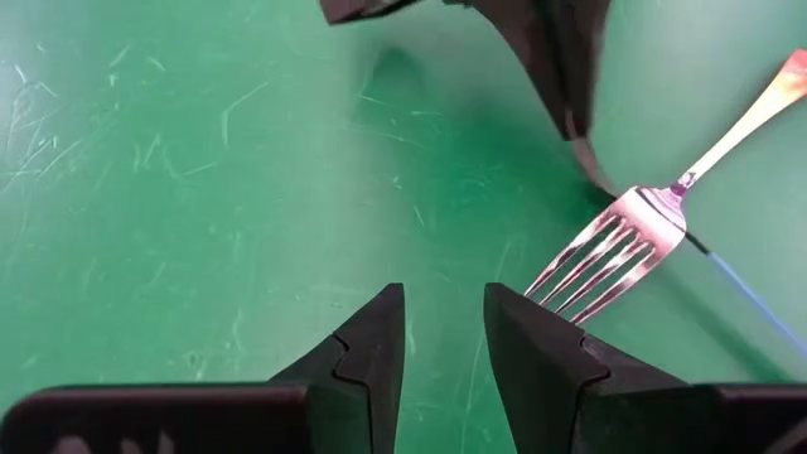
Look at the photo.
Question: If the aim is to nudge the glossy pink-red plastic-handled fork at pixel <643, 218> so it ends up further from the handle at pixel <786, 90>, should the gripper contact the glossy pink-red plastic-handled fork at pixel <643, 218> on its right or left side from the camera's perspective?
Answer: right

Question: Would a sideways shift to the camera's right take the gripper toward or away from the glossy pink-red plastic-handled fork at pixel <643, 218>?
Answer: toward

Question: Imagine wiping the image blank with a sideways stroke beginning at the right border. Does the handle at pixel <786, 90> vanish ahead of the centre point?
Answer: yes

